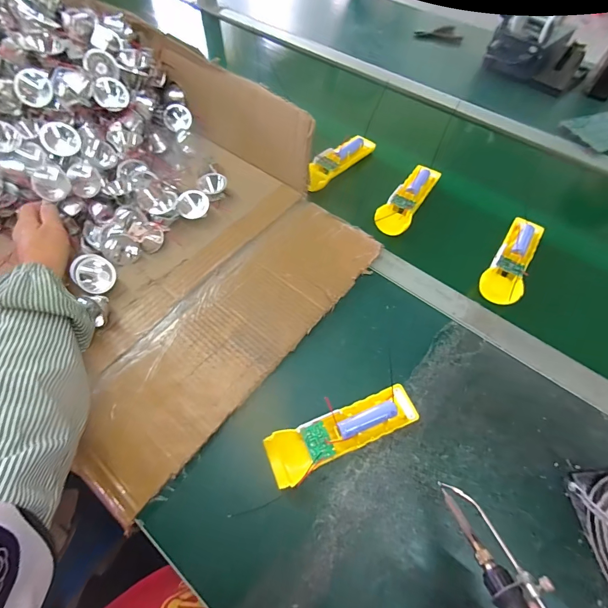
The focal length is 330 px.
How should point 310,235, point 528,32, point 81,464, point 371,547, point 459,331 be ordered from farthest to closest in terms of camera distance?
point 528,32 → point 310,235 → point 459,331 → point 81,464 → point 371,547

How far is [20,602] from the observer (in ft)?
0.656

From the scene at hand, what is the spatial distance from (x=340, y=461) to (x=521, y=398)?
0.719 feet

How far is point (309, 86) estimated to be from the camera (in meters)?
0.994

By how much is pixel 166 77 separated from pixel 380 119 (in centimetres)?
69.9

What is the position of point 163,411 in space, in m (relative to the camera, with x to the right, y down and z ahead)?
(-0.158, 0.121, 0.376)

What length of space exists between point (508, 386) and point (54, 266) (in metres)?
0.548

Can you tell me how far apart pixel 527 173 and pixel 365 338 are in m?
1.242

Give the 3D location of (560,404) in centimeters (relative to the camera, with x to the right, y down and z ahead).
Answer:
(28.8, 11.3, 36.9)

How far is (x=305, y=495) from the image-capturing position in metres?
0.333

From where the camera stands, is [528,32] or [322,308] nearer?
[322,308]

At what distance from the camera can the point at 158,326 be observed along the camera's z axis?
0.416 metres

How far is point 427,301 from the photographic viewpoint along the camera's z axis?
447 mm

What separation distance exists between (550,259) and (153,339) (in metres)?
1.348

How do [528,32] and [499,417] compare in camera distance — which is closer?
[499,417]

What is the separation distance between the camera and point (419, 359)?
15.93 inches

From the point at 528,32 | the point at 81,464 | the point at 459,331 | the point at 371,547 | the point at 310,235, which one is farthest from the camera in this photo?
the point at 528,32

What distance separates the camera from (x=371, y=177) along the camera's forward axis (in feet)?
3.678

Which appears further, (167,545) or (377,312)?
(377,312)

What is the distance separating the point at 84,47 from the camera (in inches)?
18.97

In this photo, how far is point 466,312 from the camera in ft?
1.425

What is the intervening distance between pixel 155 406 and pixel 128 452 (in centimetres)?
5.1

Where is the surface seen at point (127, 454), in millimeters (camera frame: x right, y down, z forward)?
(-187, 160, 356)
